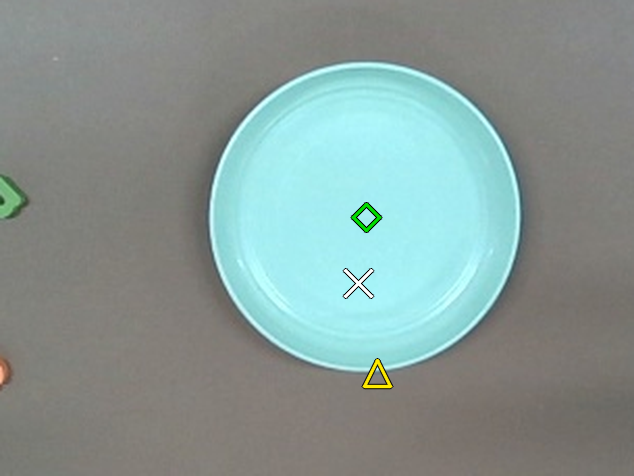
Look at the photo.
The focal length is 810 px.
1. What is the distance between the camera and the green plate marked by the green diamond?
It's about 53.7 centimeters away.
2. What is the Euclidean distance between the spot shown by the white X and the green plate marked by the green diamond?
Around 4.5 centimeters.
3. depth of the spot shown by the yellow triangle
About 55.7 centimeters.
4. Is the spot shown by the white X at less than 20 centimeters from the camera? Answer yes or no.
no
